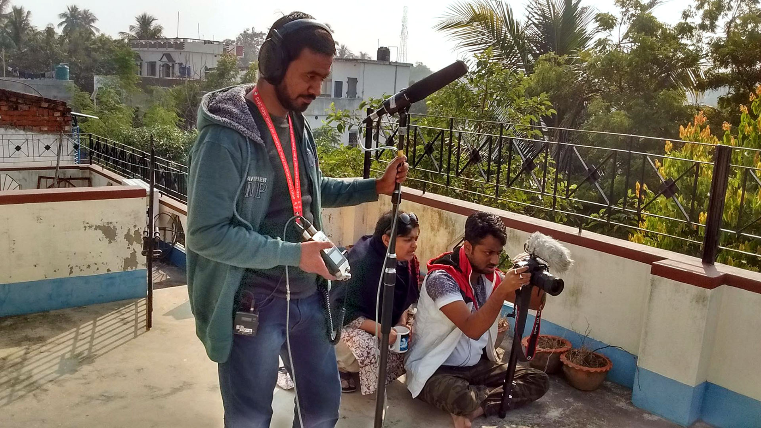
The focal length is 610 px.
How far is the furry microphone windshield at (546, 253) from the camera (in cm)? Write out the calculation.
Edge pixels: (529, 237), (570, 267)
True span parallel to the image plane ≈ 26.0 cm
Span in pixels = √((570 − 529)² + (267 − 237)²) = 51 px
Distance = focal length × true span ÷ span in pixels = 610 × 26.0 ÷ 51 = 311.0 cm
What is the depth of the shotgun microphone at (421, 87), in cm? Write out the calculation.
Edge pixels: (365, 122), (465, 63)
True span parallel to the image plane ≈ 39.2 cm
Span in pixels = √((465 − 365)² + (122 − 63)²) = 116 px
Distance = focal length × true span ÷ span in pixels = 610 × 39.2 ÷ 116 = 206.1 cm
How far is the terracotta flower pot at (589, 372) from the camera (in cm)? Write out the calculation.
Edge pixels: (561, 366), (612, 366)
True span parallel to the image plane ≈ 29.3 cm
Span in pixels = 612 − 561 = 51 px
Distance = focal length × true span ÷ span in pixels = 610 × 29.3 ÷ 51 = 350.5 cm
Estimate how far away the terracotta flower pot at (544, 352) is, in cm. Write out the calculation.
Edge pixels: (523, 346), (571, 346)
True span parallel to the image plane ≈ 29.8 cm
Span in pixels = 571 − 523 = 48 px
Distance = focal length × true span ÷ span in pixels = 610 × 29.8 ÷ 48 = 378.7 cm
